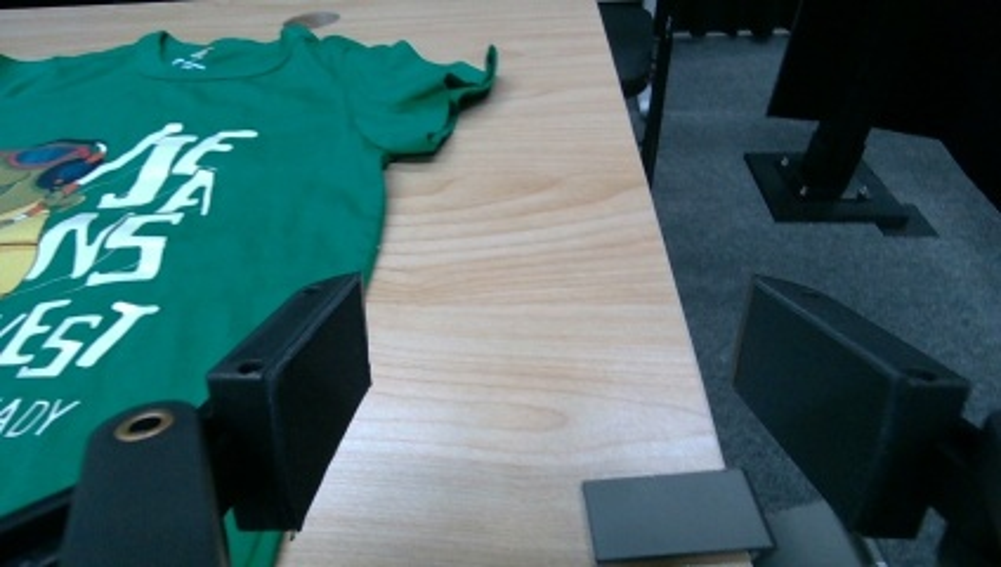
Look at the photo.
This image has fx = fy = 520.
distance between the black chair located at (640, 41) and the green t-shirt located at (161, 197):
966 mm
